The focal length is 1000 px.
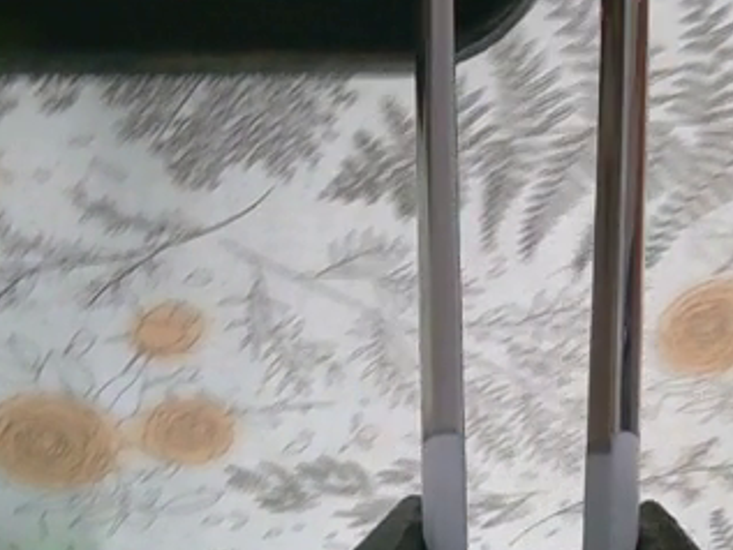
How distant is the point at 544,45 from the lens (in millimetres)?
268

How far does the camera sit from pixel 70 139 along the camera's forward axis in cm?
27.4

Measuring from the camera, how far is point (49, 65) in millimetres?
240

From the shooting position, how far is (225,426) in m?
0.33

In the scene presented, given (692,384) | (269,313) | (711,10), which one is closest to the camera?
(711,10)

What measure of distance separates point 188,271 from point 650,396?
0.16m

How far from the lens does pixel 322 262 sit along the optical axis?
0.980 feet

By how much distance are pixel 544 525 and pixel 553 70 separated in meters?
0.18

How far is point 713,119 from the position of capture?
0.28 metres

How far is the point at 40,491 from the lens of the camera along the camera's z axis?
33.6 centimetres

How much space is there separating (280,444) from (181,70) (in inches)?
5.45

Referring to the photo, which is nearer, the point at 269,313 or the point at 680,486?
the point at 269,313

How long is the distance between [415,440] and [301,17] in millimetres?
149

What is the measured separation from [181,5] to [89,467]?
0.15 meters

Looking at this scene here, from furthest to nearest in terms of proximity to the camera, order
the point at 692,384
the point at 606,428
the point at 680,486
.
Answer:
the point at 680,486
the point at 692,384
the point at 606,428

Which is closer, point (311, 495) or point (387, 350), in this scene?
point (387, 350)

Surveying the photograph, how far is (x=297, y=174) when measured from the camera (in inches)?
11.15

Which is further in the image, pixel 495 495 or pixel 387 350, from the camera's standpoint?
pixel 495 495

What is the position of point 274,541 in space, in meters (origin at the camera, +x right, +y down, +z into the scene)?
(-0.032, 0.096, 0.358)

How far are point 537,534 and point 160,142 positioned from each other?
0.658 ft

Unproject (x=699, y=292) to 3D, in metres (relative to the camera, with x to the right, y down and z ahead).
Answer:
(0.109, 0.005, 0.315)

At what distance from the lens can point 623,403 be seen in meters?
0.11

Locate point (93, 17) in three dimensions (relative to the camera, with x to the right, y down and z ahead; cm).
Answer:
(-6.0, -5.8, 24.7)
